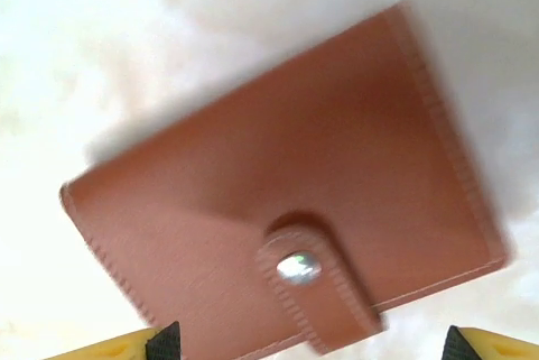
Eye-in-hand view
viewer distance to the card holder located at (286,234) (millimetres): 116
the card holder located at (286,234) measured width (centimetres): 10.2
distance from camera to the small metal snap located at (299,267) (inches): 4.6
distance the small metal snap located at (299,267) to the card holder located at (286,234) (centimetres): 1.0
